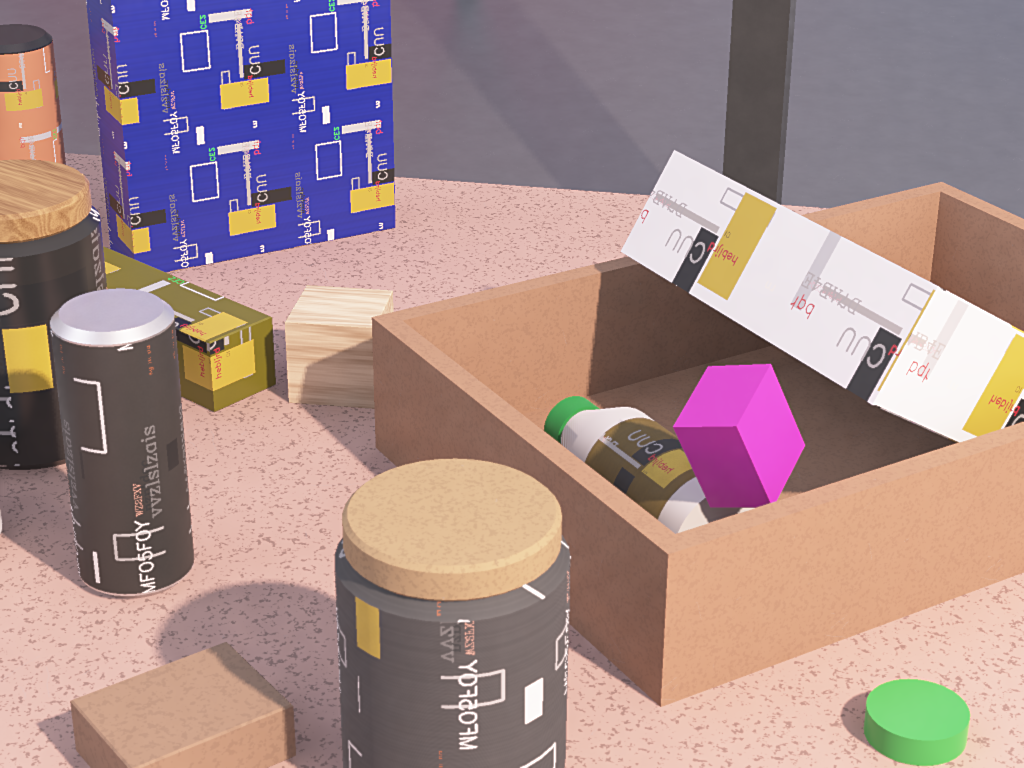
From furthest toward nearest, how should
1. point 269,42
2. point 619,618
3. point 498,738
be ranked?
point 269,42, point 619,618, point 498,738

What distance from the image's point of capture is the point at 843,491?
2.655ft

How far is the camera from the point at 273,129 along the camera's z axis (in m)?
1.192

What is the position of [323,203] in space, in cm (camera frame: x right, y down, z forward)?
(-12.1, -11.6, 123.0)

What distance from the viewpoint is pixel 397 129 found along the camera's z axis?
140.22 inches

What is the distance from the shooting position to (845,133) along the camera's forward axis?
139.98 inches

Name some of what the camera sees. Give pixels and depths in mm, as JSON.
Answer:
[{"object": "jar", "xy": [453, 619], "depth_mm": 677}, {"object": "box", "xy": [187, 717], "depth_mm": 747}]

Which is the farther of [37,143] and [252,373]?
[37,143]

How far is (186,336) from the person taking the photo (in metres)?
1.023

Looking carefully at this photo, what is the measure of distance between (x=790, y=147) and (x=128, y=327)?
2.787 meters

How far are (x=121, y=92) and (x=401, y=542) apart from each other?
1.769 ft

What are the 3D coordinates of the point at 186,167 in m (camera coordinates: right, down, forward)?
(-0.200, -0.133, 1.174)

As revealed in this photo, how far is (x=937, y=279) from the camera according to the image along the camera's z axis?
1.143m

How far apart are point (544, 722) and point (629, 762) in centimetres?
6.4

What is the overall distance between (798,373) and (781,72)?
1.476 meters

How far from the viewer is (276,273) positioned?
1197 mm

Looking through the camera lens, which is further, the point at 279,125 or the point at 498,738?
the point at 279,125

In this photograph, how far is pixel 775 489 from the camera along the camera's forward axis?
0.828 metres
